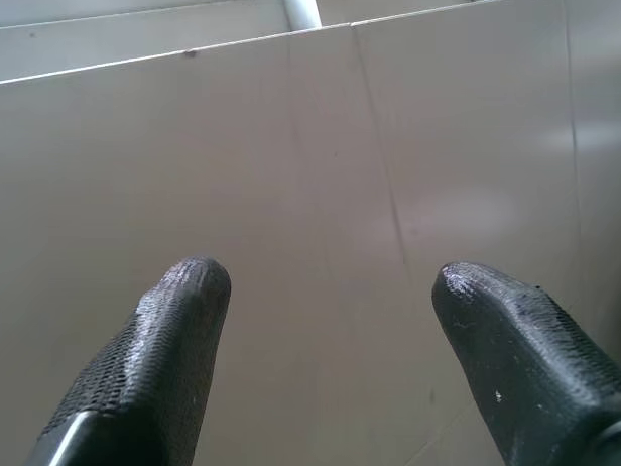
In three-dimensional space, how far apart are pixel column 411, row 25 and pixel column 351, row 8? Approx. 0.091 metres.
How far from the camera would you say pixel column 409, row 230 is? Approx. 0.218 metres.
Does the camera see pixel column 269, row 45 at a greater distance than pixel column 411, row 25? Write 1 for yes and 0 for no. 0
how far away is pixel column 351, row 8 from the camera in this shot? Approx. 0.277 metres.
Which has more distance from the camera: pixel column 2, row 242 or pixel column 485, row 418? Pixel column 2, row 242.
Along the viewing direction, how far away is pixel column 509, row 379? Approx. 0.070 metres.
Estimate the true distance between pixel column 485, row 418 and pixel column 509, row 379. Approx. 0.015 metres.
